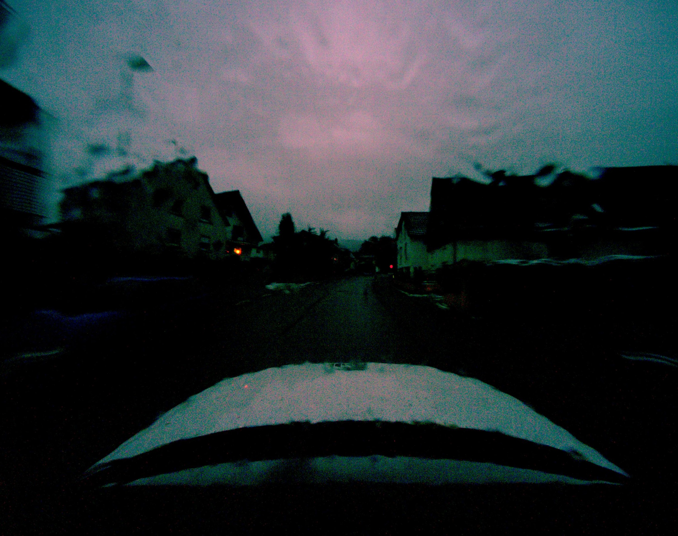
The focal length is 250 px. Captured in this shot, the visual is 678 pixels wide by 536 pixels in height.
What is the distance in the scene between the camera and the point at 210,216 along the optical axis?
910 inches

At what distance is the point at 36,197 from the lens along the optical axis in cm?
578

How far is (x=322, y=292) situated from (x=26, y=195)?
12.7m

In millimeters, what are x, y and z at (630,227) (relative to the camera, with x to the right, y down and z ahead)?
(15933, -2119, 14078)

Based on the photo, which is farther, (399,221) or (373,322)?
(399,221)

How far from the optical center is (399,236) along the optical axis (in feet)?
114

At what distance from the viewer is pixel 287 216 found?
3672 cm

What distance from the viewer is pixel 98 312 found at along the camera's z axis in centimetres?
356

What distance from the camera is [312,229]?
43.8 m

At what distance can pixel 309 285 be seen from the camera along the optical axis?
2373cm

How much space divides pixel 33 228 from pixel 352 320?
8.30 m

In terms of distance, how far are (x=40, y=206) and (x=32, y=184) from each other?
50 cm

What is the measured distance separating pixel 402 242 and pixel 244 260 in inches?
961

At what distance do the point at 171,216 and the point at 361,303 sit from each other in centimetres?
1727

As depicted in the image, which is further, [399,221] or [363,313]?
[399,221]

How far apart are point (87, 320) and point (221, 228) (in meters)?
22.8

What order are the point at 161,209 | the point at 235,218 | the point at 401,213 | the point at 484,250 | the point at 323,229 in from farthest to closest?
1. the point at 323,229
2. the point at 235,218
3. the point at 401,213
4. the point at 161,209
5. the point at 484,250

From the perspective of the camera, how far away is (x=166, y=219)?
19.2 m

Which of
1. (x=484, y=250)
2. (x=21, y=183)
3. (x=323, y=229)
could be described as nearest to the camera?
(x=21, y=183)

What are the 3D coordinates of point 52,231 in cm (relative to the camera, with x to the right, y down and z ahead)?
(-756, -89, 659)

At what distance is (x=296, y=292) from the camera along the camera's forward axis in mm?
16252

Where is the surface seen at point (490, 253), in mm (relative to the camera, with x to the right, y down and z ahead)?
(10148, -902, 17495)

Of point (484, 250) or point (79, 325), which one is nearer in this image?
point (79, 325)
